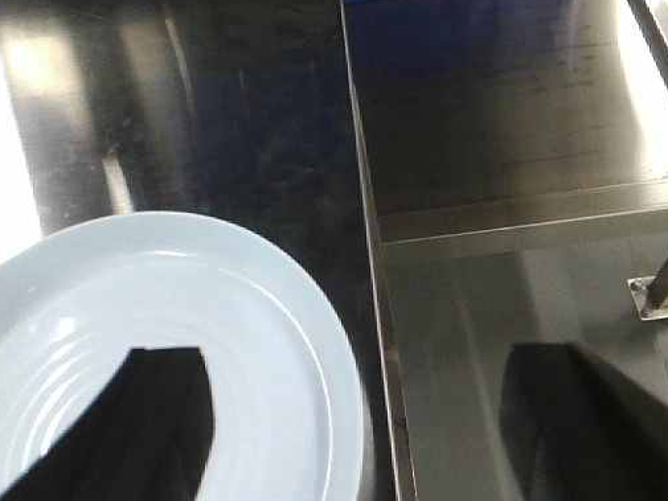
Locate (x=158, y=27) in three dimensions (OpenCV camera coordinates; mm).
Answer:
(-99, -126, 368)

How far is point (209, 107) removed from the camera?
33.2cm

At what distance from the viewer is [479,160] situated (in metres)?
0.798

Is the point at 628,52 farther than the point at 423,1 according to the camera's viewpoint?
No

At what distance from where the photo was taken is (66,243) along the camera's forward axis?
0.903ft

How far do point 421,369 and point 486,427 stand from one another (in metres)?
0.133

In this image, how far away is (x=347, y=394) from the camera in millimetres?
234

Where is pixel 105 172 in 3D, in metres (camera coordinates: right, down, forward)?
(-0.111, -0.038, 0.321)

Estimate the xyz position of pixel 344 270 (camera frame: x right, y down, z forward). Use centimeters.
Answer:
(0.4, 0.8, 27.4)

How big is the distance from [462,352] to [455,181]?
1.318ft

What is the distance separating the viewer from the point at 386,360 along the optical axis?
255mm

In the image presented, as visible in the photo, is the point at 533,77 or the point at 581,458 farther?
the point at 533,77

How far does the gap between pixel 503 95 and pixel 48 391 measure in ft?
2.353

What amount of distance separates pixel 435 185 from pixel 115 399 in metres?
0.712

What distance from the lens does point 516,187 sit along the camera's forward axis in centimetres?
76.7

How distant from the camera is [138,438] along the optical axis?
0.303 feet

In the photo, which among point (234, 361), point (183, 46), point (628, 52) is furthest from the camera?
point (628, 52)

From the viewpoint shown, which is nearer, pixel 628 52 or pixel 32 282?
pixel 32 282

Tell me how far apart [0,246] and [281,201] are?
0.131 m

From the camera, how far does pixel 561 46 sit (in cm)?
87.5

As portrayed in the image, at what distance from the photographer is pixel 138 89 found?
0.347 metres

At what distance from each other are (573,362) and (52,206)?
27.4 cm

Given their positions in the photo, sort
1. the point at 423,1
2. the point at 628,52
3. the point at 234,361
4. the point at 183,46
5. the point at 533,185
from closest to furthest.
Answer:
the point at 234,361
the point at 183,46
the point at 533,185
the point at 628,52
the point at 423,1
